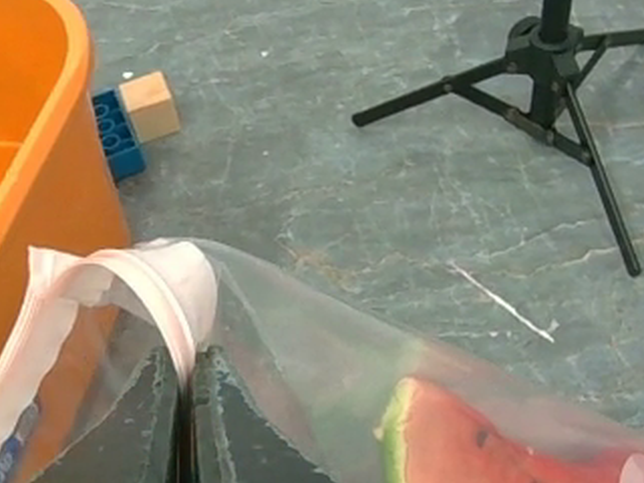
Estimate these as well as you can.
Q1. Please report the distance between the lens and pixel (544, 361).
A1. Approximately 17.2 in.

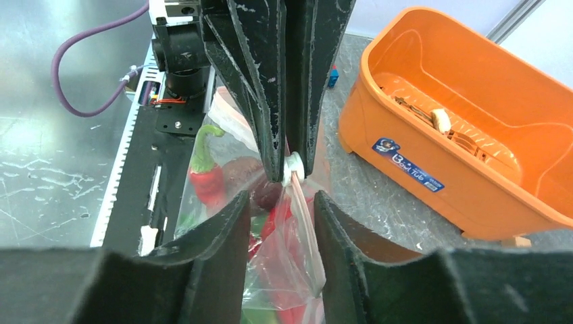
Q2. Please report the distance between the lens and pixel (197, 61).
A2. Approximately 16.4 in.

